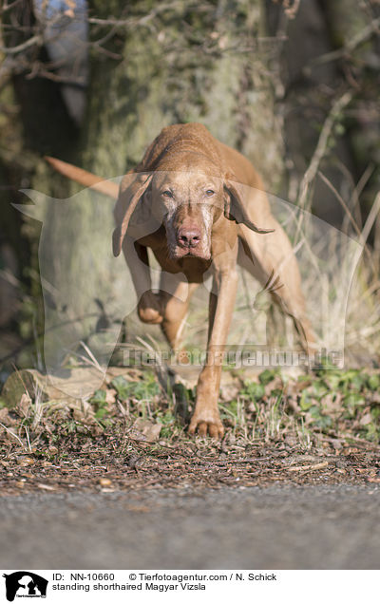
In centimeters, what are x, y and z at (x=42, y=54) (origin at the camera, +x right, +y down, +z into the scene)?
(-167, -279, 1482)

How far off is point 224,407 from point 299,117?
8.85 m

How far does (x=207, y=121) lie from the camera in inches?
475

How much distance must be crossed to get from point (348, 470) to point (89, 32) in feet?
25.5

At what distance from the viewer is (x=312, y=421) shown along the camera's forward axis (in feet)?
27.7

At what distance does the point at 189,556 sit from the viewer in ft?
13.0

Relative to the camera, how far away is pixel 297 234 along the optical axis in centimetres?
1066

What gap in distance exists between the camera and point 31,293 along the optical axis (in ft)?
48.3

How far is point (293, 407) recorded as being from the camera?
28.8 ft

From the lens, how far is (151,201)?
24.9 ft

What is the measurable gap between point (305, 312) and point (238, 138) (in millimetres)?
2503

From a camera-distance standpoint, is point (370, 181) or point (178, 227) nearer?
point (178, 227)

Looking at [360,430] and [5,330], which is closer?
[360,430]

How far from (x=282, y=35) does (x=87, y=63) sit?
2924 mm

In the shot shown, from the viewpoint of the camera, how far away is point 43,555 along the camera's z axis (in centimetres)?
394

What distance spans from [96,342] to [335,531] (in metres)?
5.59

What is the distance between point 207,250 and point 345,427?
79.5 inches

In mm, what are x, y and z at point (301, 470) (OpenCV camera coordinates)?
(538, 812, 6328)

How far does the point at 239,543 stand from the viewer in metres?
4.16

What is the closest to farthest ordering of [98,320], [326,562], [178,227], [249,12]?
[326,562] → [178,227] → [98,320] → [249,12]

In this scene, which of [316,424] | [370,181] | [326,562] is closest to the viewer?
[326,562]

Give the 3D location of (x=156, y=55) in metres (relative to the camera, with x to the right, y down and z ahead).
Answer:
(-0.32, -2.33, 12.41)
